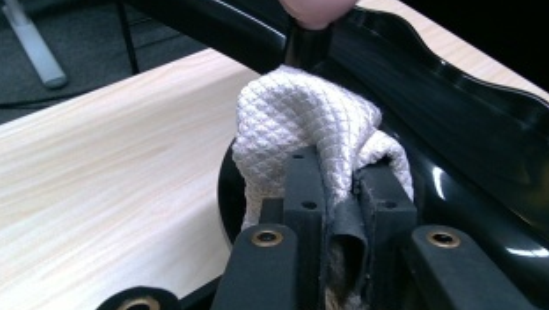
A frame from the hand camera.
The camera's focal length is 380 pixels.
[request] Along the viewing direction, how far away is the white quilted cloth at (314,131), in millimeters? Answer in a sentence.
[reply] Relative to the camera, the white quilted cloth at (314,131) sits at a depth of 110 mm.
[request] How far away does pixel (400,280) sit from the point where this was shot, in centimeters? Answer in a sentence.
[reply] Pixel (400,280) is at a depth of 7.7 cm.
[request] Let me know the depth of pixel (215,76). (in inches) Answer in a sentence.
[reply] Pixel (215,76) is at a depth of 18.2 in.
